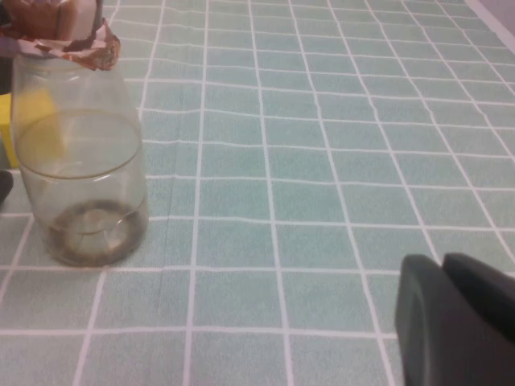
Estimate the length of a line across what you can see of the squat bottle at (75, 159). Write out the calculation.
Actual span ≈ 6.5 cm
Edge pixels: (19, 164), (143, 155)
Span in pixels = √((143 - 19)² + (164 - 155)²) = 124 px
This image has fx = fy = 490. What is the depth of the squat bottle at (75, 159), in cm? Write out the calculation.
Distance = focal length × actual span / span in pixels = 490 × 6.5 / 124 = 25.7 cm
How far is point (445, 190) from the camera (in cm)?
40.2
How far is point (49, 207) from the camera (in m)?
0.272
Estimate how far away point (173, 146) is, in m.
0.411
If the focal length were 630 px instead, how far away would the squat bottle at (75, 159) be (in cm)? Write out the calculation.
Distance = focal length × actual span / span in pixels = 630 × 6.5 / 124 = 33.0 cm
